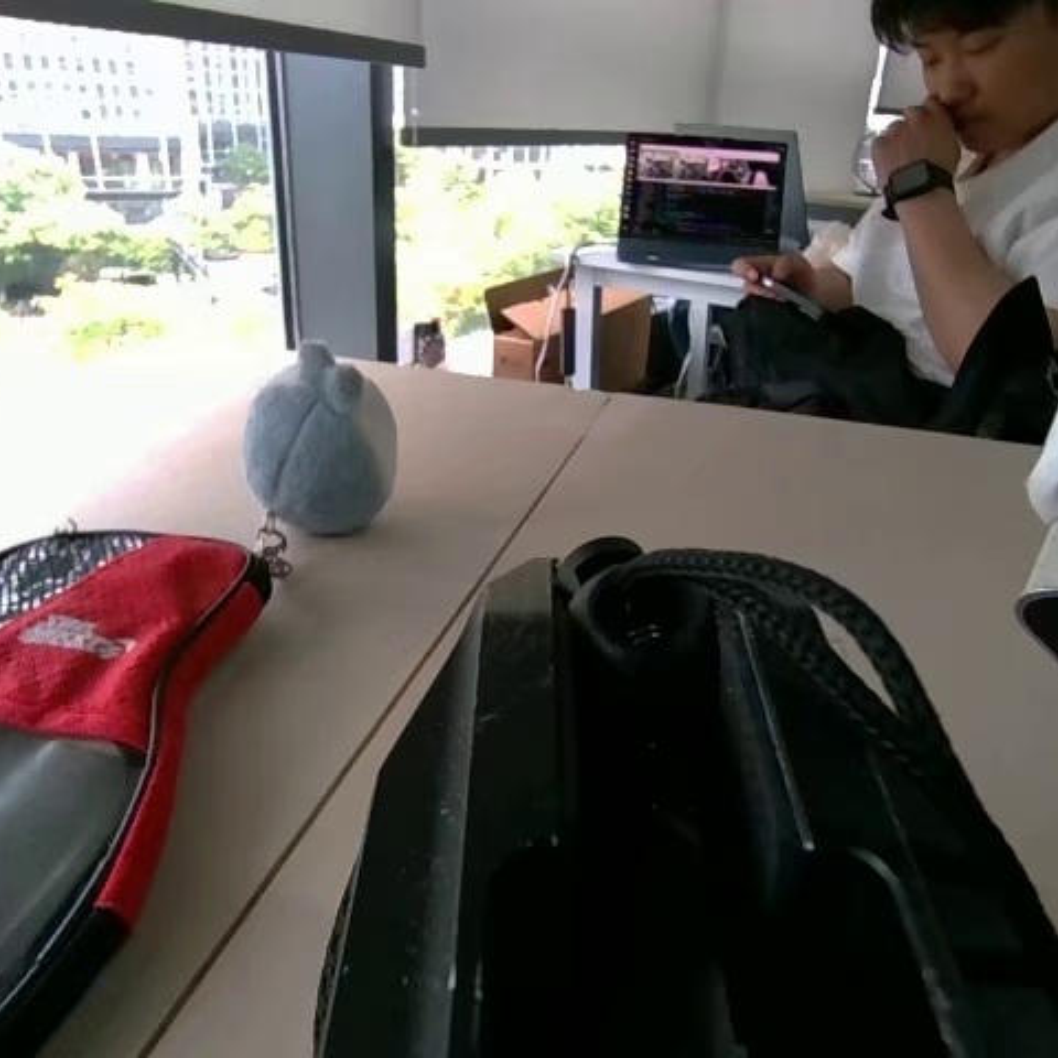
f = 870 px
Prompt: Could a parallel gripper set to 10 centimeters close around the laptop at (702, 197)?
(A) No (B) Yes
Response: (A)

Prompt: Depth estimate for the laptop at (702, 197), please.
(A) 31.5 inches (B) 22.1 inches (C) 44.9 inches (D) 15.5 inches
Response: (C)

